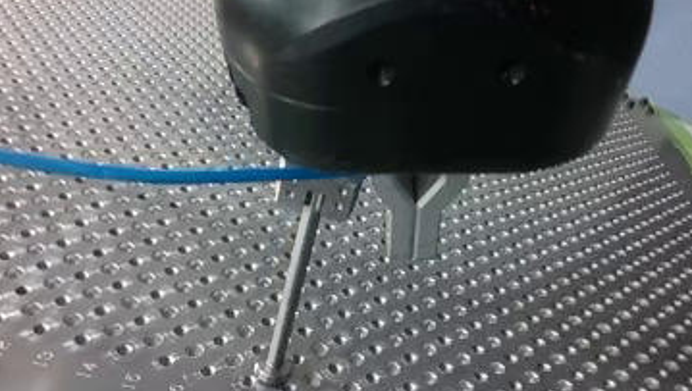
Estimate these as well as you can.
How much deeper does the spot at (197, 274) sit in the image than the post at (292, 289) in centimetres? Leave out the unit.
7.5
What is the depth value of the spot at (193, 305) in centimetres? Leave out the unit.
31.9
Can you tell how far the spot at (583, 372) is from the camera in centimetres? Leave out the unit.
34.2
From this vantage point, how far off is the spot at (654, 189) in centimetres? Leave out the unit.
59.4
